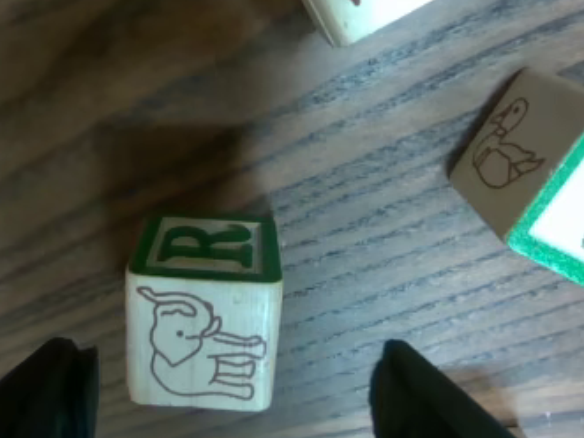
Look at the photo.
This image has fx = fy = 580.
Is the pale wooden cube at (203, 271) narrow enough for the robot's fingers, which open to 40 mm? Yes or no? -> Yes.
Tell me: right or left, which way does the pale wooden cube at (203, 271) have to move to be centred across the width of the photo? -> Right.
